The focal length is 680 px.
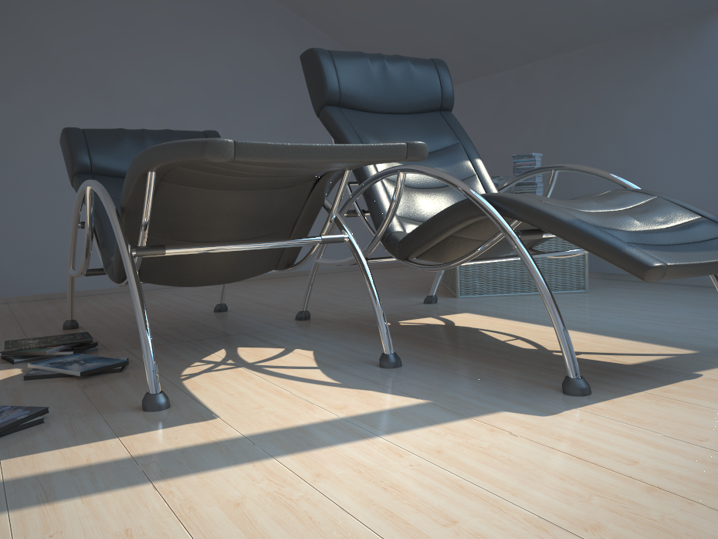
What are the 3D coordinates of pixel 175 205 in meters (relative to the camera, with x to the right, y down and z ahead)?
(-0.59, -0.21, 2.19)

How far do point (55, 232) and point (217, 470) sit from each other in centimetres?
384

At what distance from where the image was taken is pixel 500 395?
6.03ft

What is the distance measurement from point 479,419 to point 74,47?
13.9 feet

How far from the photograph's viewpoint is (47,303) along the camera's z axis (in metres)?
4.46

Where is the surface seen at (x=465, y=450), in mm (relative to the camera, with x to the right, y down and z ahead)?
(225, 382, 1436)

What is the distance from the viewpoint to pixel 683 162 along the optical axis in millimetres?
3922

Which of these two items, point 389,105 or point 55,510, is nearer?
point 55,510

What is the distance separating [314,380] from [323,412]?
35cm

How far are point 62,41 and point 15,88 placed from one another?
1.49 ft

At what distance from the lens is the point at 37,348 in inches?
103

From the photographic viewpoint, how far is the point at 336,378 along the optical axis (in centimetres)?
211

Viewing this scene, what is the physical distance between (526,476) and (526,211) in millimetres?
927

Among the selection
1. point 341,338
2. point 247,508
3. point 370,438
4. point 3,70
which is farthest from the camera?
point 3,70

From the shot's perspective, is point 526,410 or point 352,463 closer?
point 352,463

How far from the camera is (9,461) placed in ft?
4.90

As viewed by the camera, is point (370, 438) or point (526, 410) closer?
point (370, 438)

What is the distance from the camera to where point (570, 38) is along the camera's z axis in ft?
14.6

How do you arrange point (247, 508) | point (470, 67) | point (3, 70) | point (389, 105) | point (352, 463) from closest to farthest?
point (247, 508) → point (352, 463) → point (389, 105) → point (3, 70) → point (470, 67)

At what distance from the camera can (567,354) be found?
1838 mm

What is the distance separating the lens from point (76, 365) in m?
2.33

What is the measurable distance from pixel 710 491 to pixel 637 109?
345cm

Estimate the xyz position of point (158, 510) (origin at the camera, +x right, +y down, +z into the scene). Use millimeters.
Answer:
(-354, 426, 1205)
